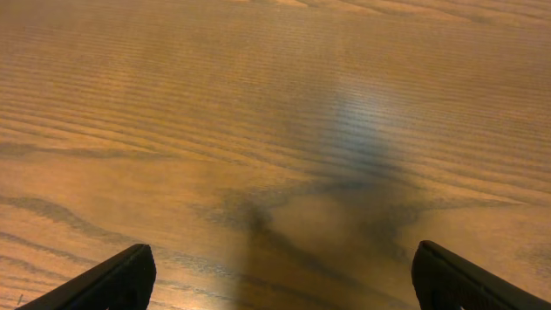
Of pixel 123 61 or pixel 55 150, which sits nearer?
pixel 55 150

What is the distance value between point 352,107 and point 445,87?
8.3 cm

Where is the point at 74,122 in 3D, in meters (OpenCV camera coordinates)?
(-0.166, -0.027, 0.233)

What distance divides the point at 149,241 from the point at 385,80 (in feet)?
0.73

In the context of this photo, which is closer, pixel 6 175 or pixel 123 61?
pixel 6 175

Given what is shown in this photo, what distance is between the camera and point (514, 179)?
20.1 cm

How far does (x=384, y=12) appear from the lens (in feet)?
0.91

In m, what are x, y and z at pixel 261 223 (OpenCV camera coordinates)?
(-0.009, 0.047, 0.194)

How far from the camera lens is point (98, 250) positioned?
0.19 m

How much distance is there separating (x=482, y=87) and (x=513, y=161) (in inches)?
2.71

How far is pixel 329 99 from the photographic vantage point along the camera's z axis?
0.24m

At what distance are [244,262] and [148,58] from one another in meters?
0.20

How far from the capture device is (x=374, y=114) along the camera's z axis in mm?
228

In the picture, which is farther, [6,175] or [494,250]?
[6,175]

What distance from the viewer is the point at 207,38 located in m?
0.27

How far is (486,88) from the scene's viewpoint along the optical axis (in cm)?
23.6

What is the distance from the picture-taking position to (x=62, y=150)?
22.3 centimetres

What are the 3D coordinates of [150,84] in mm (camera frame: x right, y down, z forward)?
(-109, -62, 248)

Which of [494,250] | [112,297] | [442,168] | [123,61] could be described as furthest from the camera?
[123,61]

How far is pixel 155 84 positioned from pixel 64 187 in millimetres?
107

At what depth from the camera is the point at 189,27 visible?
27.5cm

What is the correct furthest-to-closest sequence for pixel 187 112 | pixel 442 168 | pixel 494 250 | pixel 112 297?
1. pixel 187 112
2. pixel 442 168
3. pixel 494 250
4. pixel 112 297

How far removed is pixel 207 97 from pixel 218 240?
0.389 ft
